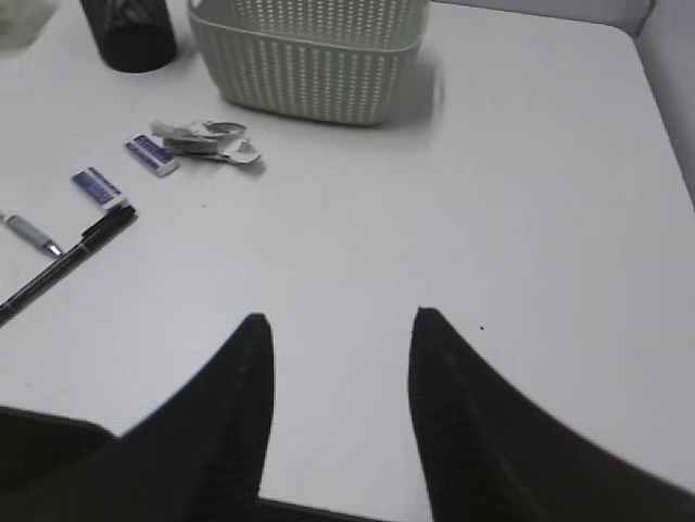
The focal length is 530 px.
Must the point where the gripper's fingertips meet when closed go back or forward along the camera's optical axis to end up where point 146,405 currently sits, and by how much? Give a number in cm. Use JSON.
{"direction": "forward", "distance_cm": 21.5}

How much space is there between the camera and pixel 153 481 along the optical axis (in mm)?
62

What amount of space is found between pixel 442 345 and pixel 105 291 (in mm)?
342

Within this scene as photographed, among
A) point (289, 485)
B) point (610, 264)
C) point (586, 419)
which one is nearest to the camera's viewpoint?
point (289, 485)

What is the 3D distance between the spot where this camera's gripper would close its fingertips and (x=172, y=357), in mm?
267

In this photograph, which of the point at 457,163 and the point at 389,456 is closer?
the point at 389,456

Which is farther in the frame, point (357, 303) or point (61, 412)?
point (357, 303)

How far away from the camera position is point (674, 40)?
0.580 metres

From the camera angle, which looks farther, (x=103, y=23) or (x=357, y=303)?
(x=103, y=23)

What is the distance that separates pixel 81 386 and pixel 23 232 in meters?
0.139

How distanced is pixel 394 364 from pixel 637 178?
0.298 meters

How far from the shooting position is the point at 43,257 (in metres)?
0.396

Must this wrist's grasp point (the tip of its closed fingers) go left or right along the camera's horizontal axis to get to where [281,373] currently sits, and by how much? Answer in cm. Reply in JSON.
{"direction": "left", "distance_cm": 4.4}

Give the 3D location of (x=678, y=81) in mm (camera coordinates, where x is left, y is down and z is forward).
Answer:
(-344, -167, 562)

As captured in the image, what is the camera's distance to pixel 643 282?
0.417 m

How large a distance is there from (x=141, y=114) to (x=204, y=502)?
0.491m

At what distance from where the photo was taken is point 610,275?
0.420 meters

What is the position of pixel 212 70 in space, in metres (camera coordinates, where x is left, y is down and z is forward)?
(0.123, -0.154, 0.483)

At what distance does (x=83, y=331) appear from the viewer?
36.3 centimetres

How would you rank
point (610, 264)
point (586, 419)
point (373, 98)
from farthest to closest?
point (373, 98)
point (610, 264)
point (586, 419)

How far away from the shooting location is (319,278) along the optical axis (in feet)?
1.312

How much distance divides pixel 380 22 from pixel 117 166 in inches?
11.79

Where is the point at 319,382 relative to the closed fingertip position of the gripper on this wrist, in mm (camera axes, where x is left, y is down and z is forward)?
(18, 68, 231)

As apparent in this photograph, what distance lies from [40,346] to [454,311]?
28.4 cm

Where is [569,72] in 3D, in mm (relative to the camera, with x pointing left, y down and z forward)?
(-240, -183, 584)

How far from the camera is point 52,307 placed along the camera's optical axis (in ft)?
1.220

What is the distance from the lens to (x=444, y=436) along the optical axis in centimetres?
9.2
